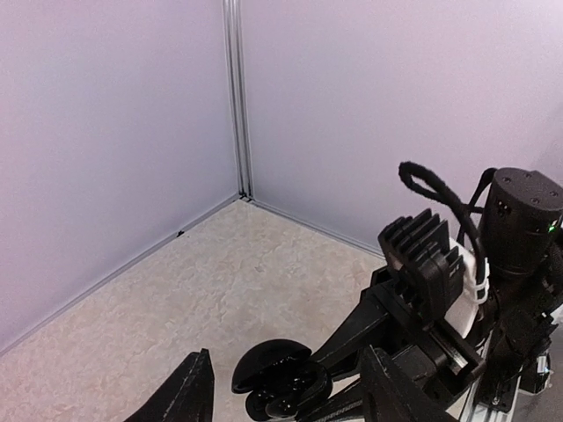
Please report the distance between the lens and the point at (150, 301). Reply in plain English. The depth of the point at (150, 301) is 56.6 cm.
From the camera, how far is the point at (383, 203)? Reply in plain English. The image puts the point at (383, 203) at a depth of 67.5 cm.
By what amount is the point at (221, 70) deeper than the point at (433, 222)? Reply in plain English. Measured from the camera, the point at (221, 70) sits behind the point at (433, 222) by 61.0 cm.
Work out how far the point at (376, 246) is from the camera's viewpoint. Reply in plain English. The scene depth at the point at (376, 246) is 74.5 cm.
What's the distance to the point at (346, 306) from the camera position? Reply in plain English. The distance between the lens and the point at (346, 306) is 55.2 cm.
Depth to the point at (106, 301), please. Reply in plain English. From the viewpoint of this photo, the point at (106, 301) is 56.0 cm away.
